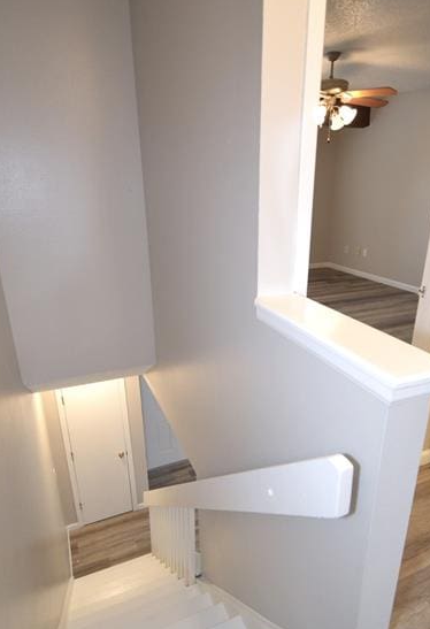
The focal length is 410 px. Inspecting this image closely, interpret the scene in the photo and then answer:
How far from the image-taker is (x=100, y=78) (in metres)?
2.63

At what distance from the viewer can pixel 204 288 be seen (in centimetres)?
192

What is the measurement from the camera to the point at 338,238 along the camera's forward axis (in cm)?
700

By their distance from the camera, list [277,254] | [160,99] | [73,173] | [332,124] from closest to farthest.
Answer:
[277,254], [160,99], [73,173], [332,124]

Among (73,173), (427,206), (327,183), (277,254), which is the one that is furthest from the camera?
(327,183)

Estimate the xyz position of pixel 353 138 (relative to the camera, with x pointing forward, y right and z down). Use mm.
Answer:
(6488, 2188, -2729)

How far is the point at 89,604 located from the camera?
283 cm

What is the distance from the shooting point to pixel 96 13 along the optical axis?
2533mm

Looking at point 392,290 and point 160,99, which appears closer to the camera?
point 160,99

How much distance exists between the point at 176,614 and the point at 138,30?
10.5 ft

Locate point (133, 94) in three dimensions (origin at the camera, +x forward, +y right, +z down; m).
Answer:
(2.71, -0.50, -1.36)

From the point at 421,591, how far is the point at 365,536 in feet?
2.32

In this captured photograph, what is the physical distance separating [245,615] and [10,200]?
2.58 meters

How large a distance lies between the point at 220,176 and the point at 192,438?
1.51 metres

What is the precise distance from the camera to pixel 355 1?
2861mm

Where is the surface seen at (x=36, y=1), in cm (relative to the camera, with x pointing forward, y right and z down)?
(243, -96, -168)

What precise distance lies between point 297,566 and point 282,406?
55 cm

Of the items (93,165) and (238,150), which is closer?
(238,150)

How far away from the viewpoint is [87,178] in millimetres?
2741

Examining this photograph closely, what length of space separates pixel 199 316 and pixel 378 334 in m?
1.14

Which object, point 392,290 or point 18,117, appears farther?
point 392,290

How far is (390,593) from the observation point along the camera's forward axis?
1053 millimetres

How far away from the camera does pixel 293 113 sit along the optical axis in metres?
1.23
